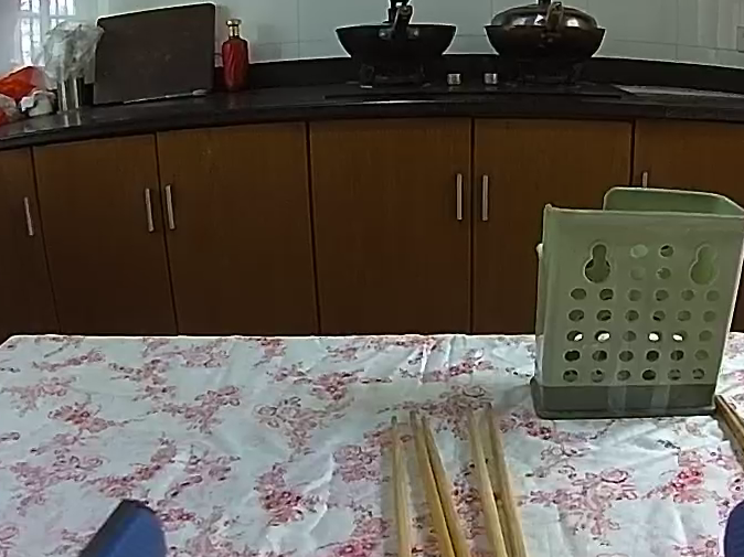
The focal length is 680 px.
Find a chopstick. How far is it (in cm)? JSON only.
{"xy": [399, 468], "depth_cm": 39.4}
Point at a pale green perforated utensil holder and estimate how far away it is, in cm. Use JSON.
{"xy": [638, 279], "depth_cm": 41.6}
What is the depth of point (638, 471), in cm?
39.4
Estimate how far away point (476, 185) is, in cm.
157.4
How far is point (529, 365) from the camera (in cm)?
53.3
